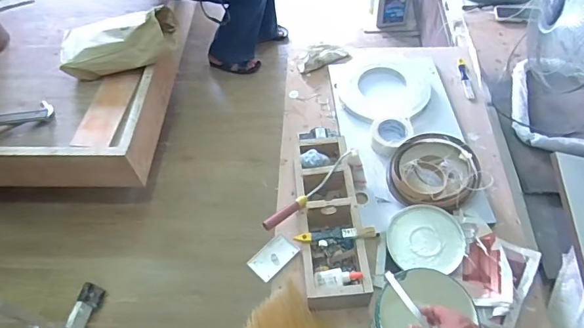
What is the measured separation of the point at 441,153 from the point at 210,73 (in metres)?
1.335

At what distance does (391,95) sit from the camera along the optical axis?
1244 millimetres

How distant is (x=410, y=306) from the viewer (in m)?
0.659

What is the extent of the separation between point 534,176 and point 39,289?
178.5cm

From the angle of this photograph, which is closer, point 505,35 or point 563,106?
point 563,106

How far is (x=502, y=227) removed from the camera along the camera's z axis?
1.025 meters

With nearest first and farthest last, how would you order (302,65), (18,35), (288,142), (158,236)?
(288,142) < (302,65) < (158,236) < (18,35)

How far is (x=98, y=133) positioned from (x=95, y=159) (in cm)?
9.5

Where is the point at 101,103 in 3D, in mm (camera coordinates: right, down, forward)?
(-704, -222, 1544)

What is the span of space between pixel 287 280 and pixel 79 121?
111.4cm

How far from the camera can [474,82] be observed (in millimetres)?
1313

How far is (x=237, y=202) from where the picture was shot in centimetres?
180.6

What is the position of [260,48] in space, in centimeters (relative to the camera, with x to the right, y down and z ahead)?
(-17.1, -61.8, 224.3)

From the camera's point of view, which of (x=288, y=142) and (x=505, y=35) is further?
(x=505, y=35)

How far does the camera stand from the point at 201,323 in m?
1.505

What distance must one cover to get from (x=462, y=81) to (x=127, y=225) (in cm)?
139.9

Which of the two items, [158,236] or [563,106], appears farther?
[158,236]

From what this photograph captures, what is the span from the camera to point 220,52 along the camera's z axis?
2.085 metres

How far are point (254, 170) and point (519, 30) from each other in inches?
46.09

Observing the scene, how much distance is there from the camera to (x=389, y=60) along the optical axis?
53.63 inches

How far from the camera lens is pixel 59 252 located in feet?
5.427

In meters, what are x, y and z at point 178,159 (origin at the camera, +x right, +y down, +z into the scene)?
(-0.517, -0.019, 1.897)

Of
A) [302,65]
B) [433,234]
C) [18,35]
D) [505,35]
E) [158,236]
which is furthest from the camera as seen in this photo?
[18,35]
